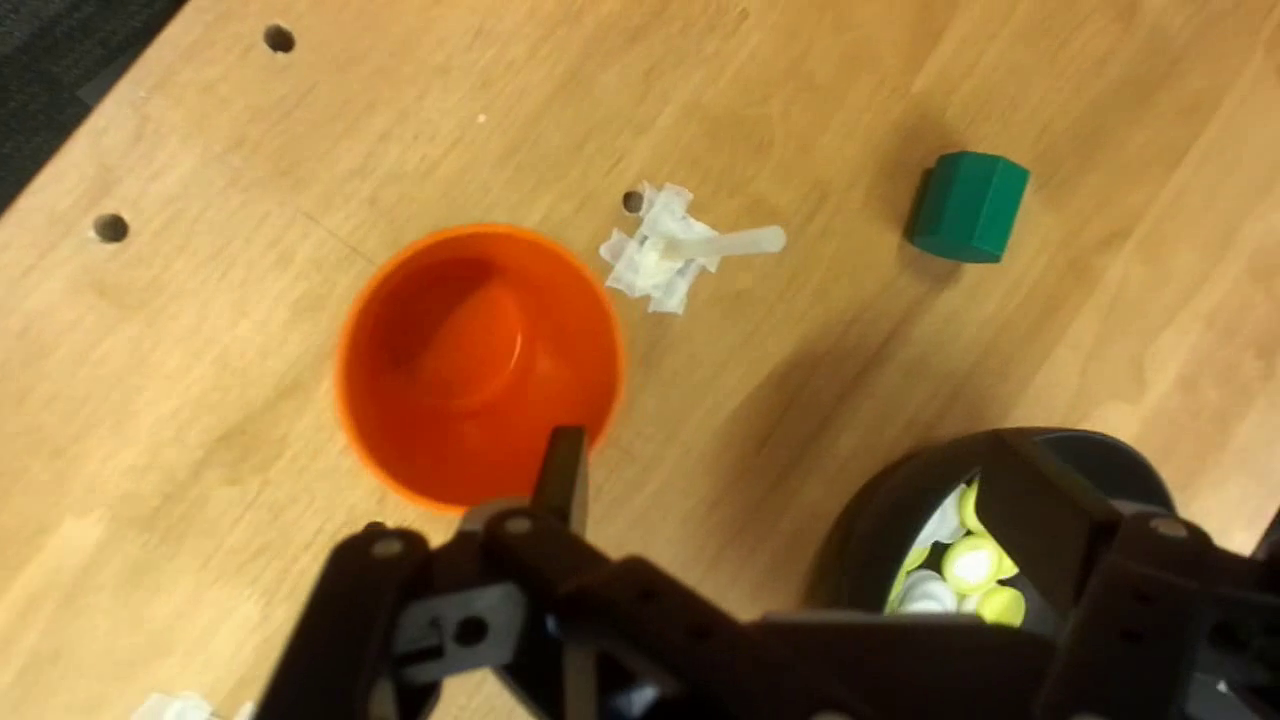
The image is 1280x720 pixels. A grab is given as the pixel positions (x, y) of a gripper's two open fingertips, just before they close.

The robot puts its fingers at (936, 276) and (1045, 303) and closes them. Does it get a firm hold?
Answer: No

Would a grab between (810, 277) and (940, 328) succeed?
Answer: No

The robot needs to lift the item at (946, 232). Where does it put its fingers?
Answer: [[885, 217], [977, 274]]

